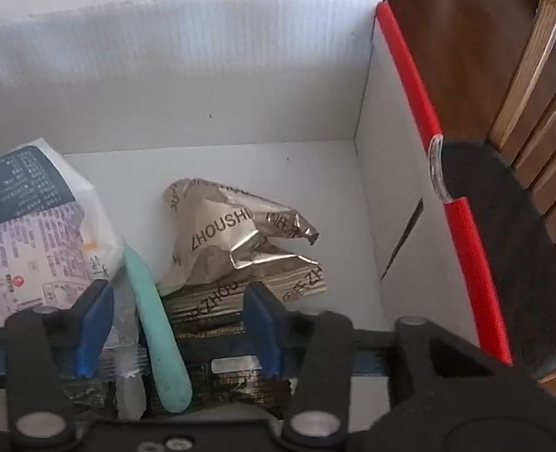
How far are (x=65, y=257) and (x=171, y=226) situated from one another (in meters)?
0.084

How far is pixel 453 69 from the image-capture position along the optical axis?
4.914 feet

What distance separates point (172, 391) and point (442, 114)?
1398 millimetres

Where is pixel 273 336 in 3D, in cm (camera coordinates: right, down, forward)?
(0.0, 2.6, 10.7)

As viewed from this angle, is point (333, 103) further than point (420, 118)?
Yes

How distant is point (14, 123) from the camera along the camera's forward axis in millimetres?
254

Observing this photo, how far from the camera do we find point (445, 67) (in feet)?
4.929

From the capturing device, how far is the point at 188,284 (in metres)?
0.209

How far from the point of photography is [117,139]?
279 mm

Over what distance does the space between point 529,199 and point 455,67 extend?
3.315 feet

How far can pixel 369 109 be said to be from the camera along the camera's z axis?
25.3cm

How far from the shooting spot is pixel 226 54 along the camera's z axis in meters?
0.235

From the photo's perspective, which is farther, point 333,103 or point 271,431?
point 333,103

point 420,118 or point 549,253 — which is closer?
point 420,118

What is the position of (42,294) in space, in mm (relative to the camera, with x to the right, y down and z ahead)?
(-92, 29, 167)

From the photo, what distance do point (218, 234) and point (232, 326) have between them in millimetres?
42

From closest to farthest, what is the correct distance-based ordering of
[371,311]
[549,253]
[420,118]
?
[420,118] < [371,311] < [549,253]

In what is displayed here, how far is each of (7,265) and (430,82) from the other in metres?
1.517

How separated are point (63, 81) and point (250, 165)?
4.85 inches

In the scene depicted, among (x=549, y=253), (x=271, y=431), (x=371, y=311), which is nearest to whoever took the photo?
(x=271, y=431)

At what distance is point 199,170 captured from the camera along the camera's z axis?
28.2cm

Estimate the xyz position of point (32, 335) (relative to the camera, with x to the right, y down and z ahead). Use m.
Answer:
(-0.045, 0.022, 0.077)

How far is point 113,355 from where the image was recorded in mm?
185
